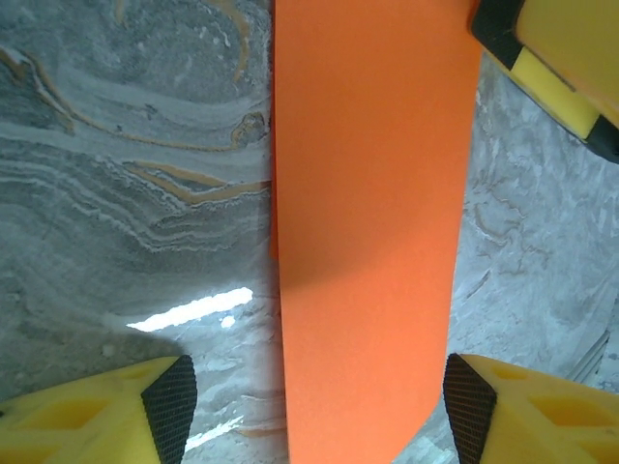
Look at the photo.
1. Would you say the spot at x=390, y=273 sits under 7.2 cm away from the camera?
no
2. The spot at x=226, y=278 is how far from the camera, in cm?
The camera is 9.4 cm from the spot at x=226, y=278.
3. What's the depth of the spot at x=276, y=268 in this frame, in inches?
Around 4.1 in.
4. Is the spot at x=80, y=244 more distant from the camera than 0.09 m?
no
